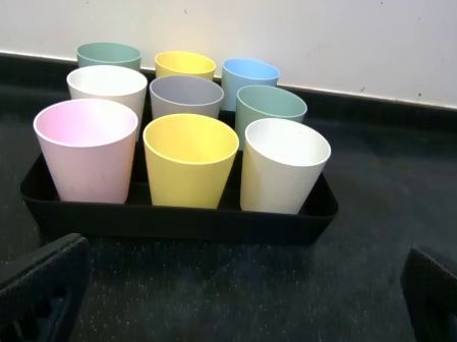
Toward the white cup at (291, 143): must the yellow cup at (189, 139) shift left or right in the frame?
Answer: Right.
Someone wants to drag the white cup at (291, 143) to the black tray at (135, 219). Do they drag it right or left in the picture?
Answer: Left.
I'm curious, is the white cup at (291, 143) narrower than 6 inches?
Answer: Yes.
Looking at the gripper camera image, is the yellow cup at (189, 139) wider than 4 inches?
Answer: No.
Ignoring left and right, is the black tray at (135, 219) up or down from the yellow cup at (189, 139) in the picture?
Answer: Down.
